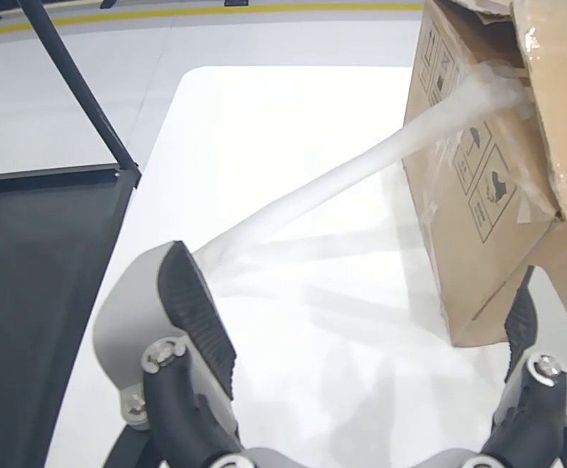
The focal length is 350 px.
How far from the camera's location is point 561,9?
14.9 cm

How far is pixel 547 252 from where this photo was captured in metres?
0.139

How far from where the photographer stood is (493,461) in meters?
0.053

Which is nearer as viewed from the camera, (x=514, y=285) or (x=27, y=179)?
(x=514, y=285)

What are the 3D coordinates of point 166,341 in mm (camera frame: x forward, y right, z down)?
(88, -28, 26)

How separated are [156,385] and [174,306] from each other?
0.087ft

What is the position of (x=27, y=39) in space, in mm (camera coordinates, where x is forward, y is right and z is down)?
(1917, -1250, -949)

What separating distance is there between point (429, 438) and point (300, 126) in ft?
1.175

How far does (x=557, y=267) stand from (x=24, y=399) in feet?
1.999

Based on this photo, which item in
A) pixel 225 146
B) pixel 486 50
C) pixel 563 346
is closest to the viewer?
pixel 563 346

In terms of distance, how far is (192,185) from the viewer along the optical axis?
392 millimetres

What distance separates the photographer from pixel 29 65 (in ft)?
5.721

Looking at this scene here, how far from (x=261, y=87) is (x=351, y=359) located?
1.264ft

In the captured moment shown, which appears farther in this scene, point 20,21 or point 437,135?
point 20,21

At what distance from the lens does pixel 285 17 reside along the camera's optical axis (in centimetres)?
196.8

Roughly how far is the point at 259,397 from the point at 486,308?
170 mm

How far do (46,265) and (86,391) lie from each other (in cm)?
41.6

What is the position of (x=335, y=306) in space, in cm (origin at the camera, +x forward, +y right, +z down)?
(28.5, 4.3, 6.1)

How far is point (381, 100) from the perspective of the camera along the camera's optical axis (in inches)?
17.62

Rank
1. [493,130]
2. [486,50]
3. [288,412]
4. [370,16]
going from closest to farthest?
[493,130]
[486,50]
[288,412]
[370,16]

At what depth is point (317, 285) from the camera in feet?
0.982

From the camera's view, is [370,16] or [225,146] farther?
[370,16]

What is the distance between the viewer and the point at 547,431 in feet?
0.190
